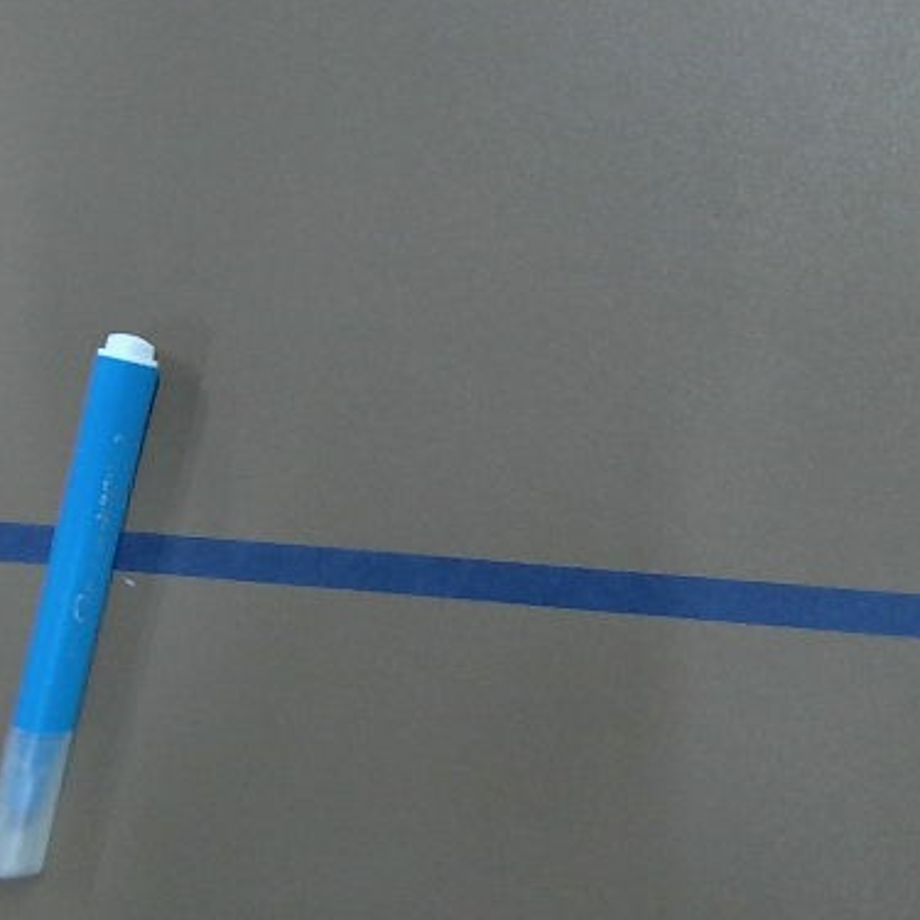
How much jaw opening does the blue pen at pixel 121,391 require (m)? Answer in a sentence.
It's about 0.015 meters across.
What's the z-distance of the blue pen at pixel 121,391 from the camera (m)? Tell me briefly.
0.274 meters, roughly.
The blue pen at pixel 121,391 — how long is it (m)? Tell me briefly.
Roughly 0.134 meters at its longest.
